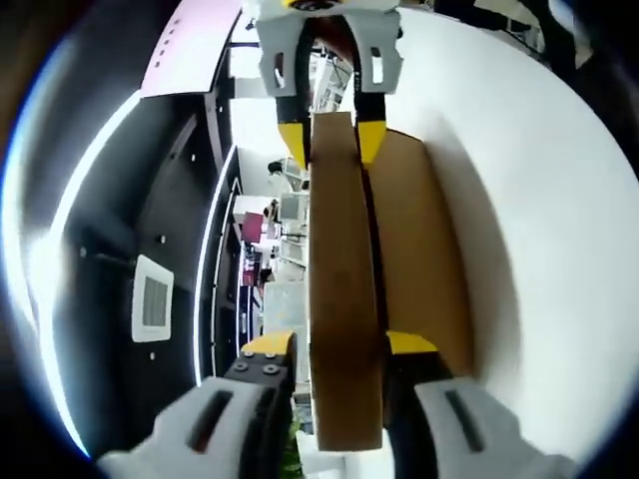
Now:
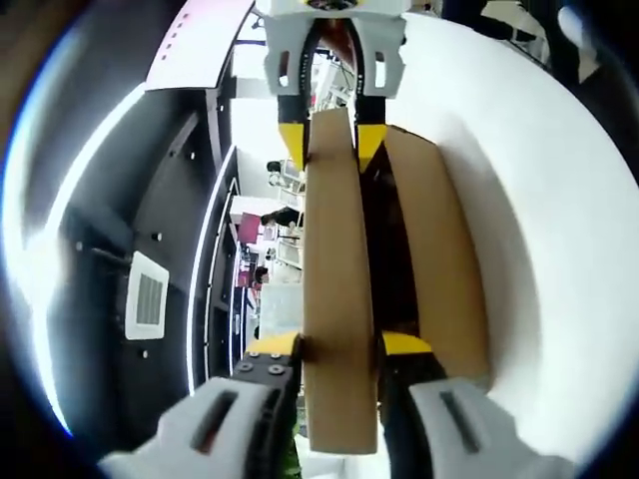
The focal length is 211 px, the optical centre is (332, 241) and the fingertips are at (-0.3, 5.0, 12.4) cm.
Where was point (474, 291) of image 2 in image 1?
[456, 290]
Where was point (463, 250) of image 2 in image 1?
[447, 248]
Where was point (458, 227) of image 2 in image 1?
[443, 226]
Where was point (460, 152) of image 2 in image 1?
[445, 149]
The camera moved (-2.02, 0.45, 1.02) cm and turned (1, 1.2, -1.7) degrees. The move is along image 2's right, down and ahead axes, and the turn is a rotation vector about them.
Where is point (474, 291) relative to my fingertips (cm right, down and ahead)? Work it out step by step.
Same point in image 1: (456, 290)
Lens distortion: too large to triangulate
Depth: about 15.4 cm
Right of the camera: about 12.8 cm
Down from the camera: about 4.6 cm
From the fingertips = (right, down, depth) - fingertips = (12.8, 4.6, 15.4) - (-0.3, 5.0, 12.4) = (13.1, -0.4, 3.0) cm
Would closing now pinch that exact spot? no
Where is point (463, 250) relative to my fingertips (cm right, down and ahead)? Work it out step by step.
Same point in image 1: (447, 248)
Lens distortion: too large to triangulate
Depth: about 16.8 cm
Right of the camera: about 12.1 cm
Down from the camera: about 0.9 cm
From the fingertips = (right, down, depth) - fingertips = (12.1, 0.9, 16.8) - (-0.3, 5.0, 12.4) = (12.4, -4.1, 4.4) cm
Would closing now pinch that exact spot? no
